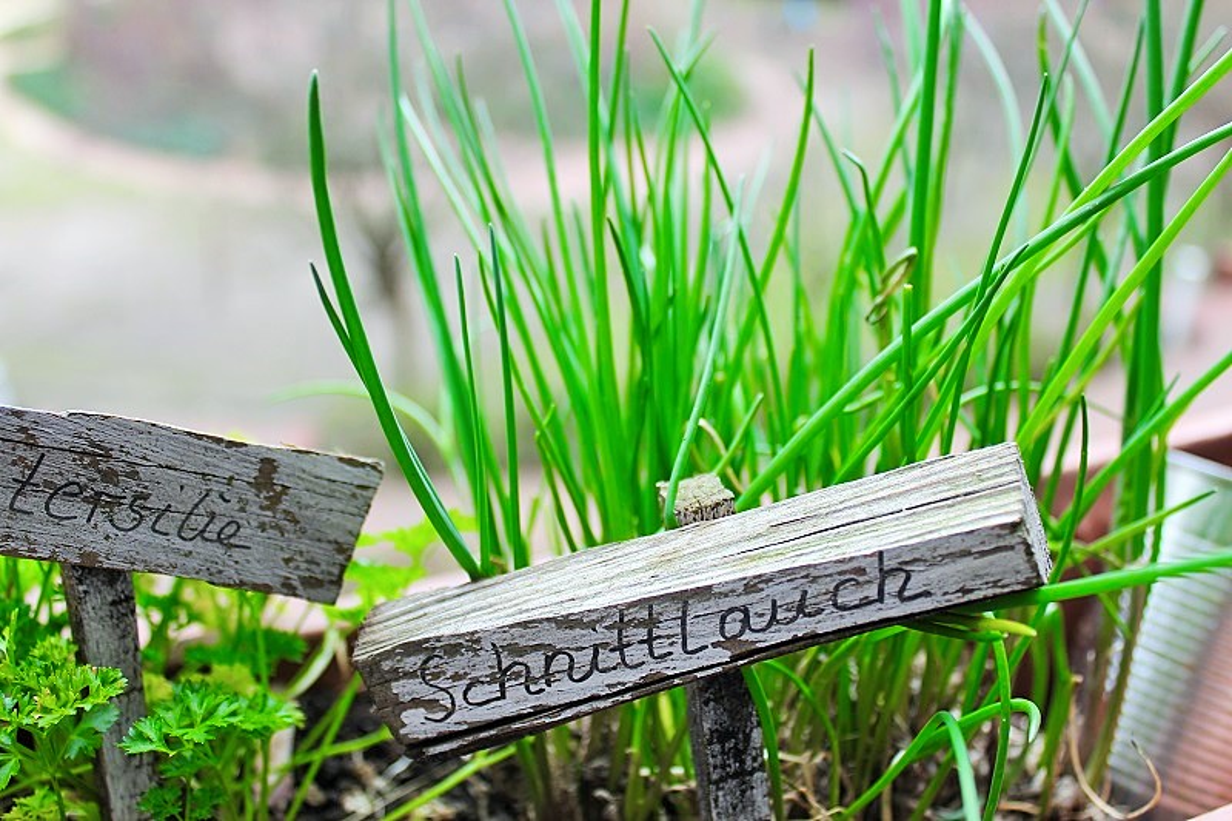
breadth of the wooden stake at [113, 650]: 1.1 centimeters.
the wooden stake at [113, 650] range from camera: 35.8 centimeters.
